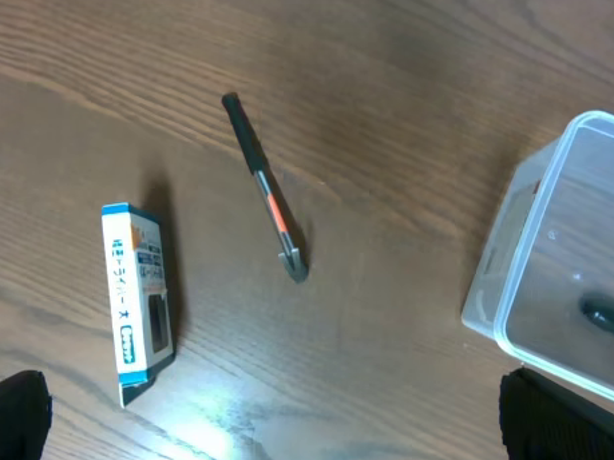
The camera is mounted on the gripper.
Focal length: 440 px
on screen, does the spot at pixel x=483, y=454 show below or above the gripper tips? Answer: below
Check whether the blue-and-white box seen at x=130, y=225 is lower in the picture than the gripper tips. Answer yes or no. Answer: no
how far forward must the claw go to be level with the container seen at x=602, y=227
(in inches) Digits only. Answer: 11.5
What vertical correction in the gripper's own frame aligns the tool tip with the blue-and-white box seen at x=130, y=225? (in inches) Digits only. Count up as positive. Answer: -2.4
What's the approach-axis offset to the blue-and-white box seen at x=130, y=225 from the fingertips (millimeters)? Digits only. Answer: 224
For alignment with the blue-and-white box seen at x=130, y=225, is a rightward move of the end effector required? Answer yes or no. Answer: no
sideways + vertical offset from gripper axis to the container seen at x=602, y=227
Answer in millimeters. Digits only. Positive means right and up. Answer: 293, -95
